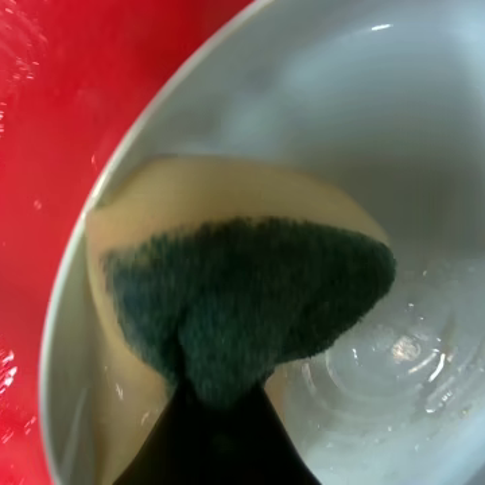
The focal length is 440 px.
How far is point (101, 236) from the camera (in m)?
0.087
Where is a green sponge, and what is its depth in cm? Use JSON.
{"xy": [240, 291], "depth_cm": 8.6}
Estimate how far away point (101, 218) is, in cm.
8.8
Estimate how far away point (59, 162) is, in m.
0.088
